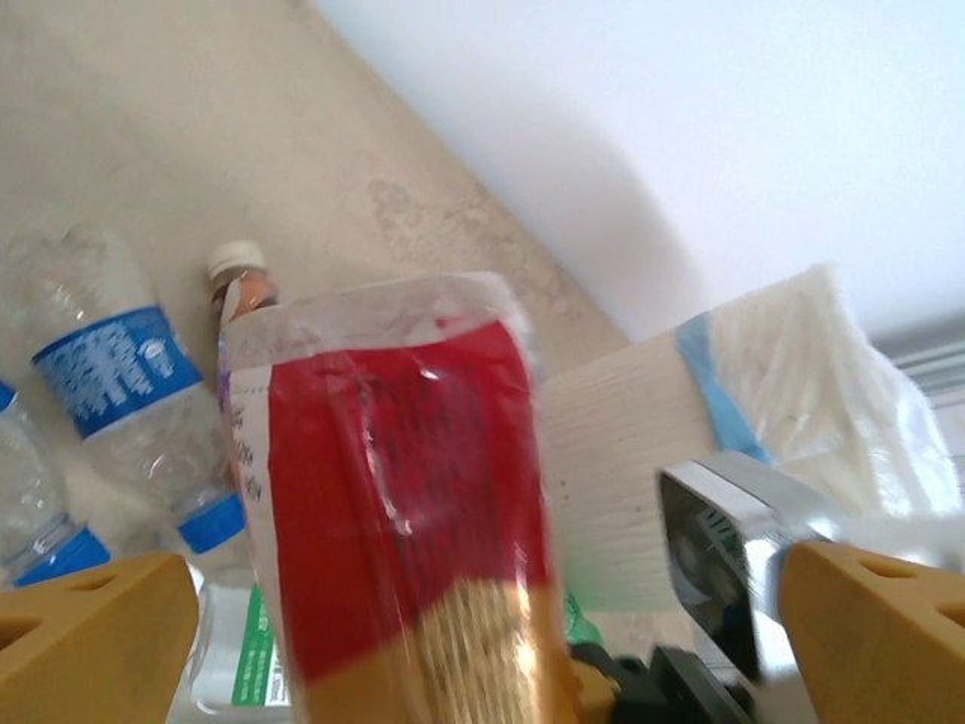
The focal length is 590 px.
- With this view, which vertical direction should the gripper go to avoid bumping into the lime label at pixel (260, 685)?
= up
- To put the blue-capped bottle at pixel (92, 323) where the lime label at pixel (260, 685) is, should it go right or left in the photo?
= right
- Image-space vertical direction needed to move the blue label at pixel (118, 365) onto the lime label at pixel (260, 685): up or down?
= down
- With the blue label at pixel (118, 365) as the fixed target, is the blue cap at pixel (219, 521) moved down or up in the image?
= up
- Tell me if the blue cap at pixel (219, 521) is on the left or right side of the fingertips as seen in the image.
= left
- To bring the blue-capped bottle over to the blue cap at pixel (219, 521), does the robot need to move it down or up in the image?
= down
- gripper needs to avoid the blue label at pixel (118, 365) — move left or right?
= right
